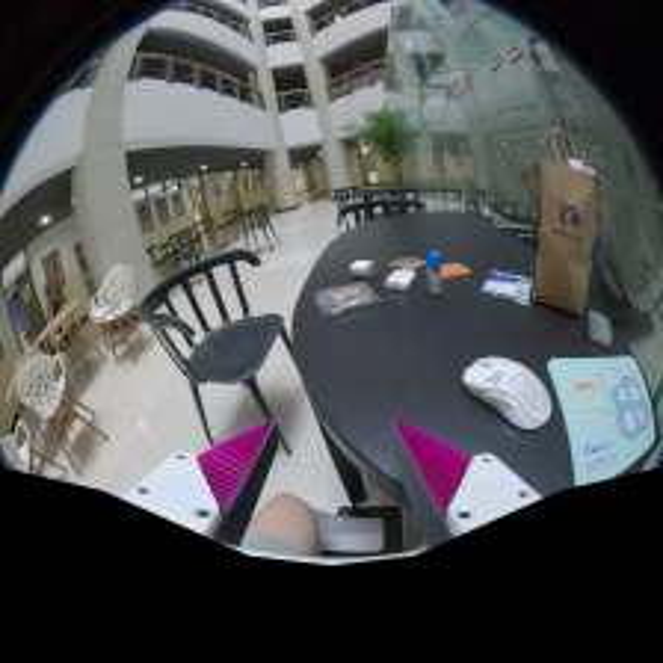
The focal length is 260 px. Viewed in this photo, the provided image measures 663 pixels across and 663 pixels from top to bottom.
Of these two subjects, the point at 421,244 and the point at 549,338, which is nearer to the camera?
the point at 549,338

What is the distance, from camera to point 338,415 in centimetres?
28.3

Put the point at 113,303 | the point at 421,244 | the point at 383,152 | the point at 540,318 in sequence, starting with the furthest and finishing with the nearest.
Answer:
the point at 383,152 > the point at 113,303 > the point at 421,244 > the point at 540,318

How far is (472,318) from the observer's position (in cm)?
39.3

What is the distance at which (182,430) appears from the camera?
1.295 meters

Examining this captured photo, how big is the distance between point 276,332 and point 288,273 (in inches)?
86.44

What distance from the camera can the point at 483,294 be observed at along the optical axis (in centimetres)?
44.9

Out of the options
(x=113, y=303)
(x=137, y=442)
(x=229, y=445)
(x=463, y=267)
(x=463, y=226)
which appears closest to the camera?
(x=229, y=445)

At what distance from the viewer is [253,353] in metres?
0.963

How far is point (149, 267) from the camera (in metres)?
2.923

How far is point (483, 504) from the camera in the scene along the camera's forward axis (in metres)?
0.064

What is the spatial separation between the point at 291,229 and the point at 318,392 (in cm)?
568.3

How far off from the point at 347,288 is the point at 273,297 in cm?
219.2

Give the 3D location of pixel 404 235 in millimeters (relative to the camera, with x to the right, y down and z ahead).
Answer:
(267, -354, 892)

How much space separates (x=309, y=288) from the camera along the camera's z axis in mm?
598

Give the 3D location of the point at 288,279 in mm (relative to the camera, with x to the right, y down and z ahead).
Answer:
(-506, -595, 2962)

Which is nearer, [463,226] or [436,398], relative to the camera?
[436,398]

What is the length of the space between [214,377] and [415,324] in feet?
2.485

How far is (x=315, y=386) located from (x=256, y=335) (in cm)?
80.9

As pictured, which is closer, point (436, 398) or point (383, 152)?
point (436, 398)

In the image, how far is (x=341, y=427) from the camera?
10.59 inches

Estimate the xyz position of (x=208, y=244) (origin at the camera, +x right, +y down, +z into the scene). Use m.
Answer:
(-2.954, -2.071, 5.470)

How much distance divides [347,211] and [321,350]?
4.718 ft
